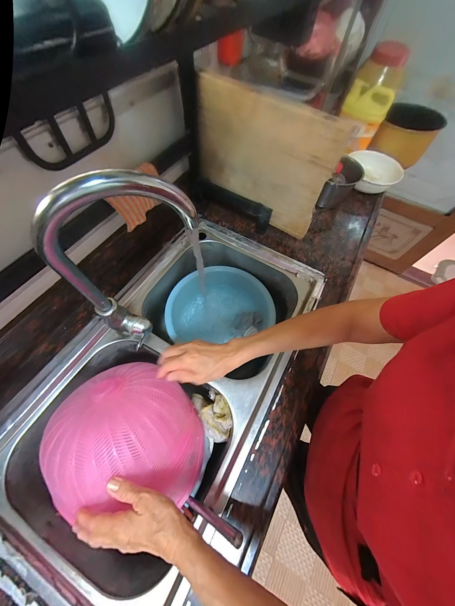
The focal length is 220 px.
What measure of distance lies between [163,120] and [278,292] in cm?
51.5

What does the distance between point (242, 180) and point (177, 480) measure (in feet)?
2.224

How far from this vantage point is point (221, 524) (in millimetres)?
341

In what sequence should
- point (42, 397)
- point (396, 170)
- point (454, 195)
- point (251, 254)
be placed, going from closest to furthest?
point (42, 397)
point (251, 254)
point (396, 170)
point (454, 195)

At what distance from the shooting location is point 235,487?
0.396 m

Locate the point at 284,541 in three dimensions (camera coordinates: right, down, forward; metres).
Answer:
(0.248, 1.042, 0.954)

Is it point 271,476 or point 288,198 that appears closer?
point 271,476

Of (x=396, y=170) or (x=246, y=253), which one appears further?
(x=396, y=170)

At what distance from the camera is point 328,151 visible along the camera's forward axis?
0.424 metres

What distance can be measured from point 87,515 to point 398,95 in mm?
1691

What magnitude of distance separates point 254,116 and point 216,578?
0.718m

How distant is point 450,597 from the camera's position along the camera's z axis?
156 millimetres

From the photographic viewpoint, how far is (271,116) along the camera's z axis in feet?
1.407

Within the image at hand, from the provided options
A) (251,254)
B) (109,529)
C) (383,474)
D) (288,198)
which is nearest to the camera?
(383,474)

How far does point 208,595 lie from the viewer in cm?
23.0

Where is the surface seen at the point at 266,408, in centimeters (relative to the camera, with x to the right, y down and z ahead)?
(8.1, 21.9, 45.4)

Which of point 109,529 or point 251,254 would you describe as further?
point 251,254

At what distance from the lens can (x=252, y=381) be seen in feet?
1.602

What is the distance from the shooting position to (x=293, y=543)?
952mm

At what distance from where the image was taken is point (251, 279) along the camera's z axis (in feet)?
2.302

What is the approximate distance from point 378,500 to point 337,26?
1.026 m

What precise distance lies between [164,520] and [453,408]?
1.088 ft

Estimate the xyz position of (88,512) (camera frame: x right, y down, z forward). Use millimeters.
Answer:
(-178, 269, 280)
